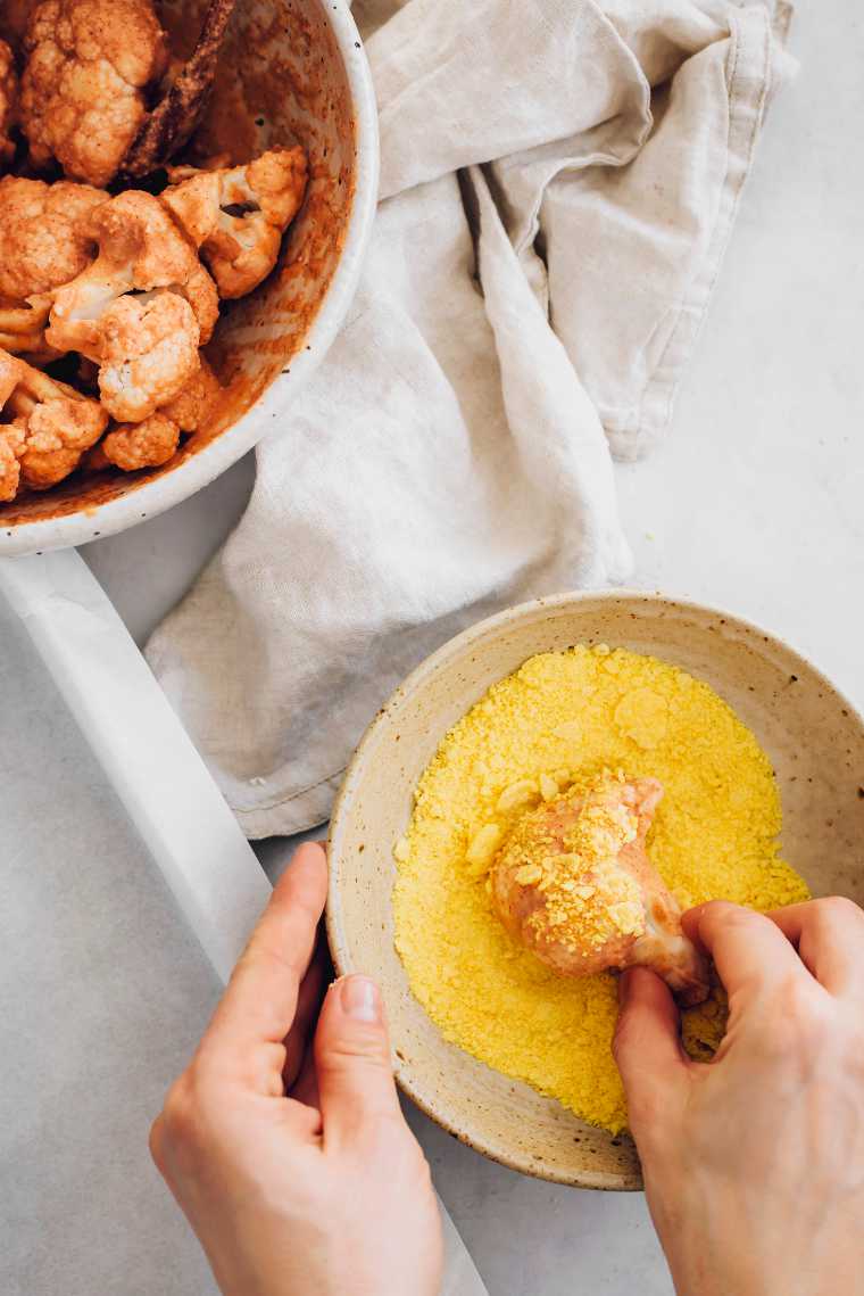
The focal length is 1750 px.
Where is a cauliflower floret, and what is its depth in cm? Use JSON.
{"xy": [130, 270], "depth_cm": 56.2}
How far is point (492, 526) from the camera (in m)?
0.656
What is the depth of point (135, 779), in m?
0.625
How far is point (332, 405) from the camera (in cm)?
64.7
